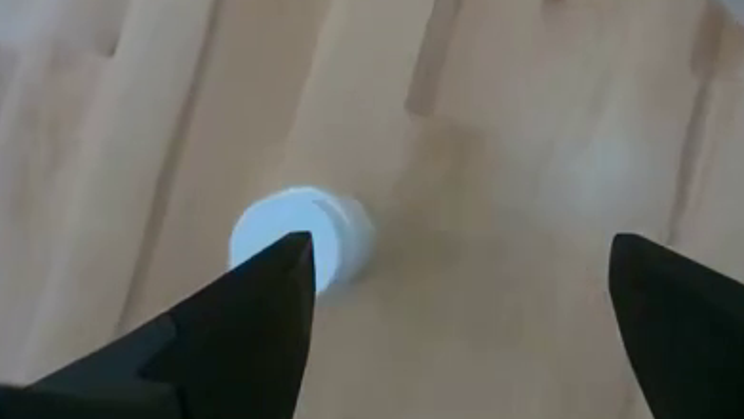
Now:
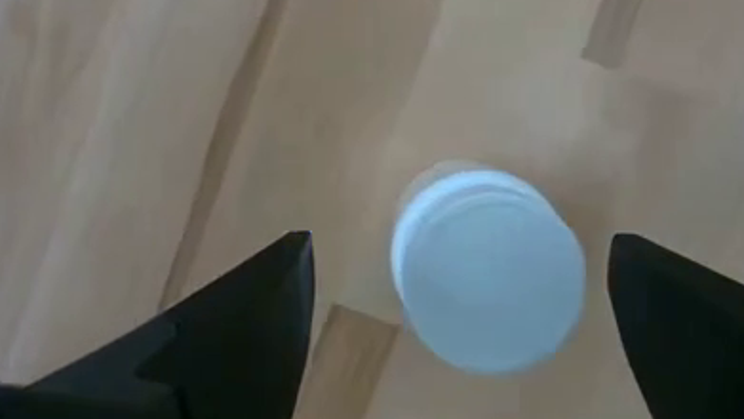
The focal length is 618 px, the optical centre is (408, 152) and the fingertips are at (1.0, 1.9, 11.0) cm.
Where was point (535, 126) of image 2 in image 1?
[371, 163]
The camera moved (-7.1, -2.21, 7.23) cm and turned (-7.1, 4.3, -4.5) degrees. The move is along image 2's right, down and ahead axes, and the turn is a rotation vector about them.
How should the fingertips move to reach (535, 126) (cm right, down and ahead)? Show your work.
Match in image 1: (371, 163)
Lens distortion: small
With the camera's turn undone = (371, 163) rotated by (7.1, -4.3, 4.5) degrees = (326, 81)
Parallax in x = 326 - 535 = -209 px
Pixels from centre = 326 - 408 = -82 px
Depth = (focal length · move right - pixels from centre · move ahead) / parallax = (618 · (-7.1) - (-82) · 7.23) / (-209) = (-4387.8 - (-592.86)) / (-209) = -3794.94 / (-209) = 18.2 cm
Right of the camera = (x - centre x) · depth / focal length = (535 - 408) · 18.2 / 618 = 3.7 cm
Down from the camera = (y - centre y) · depth / focal length = (126 - 152) · 18.2 / 618 = -0.8 cm
Offset = (right, down, depth) - fingertips = (3.7, -0.8, 18.2) - (1.0, 1.9, 11.0) = (2.7, -2.7, 7.2) cm
Between the fingers? no
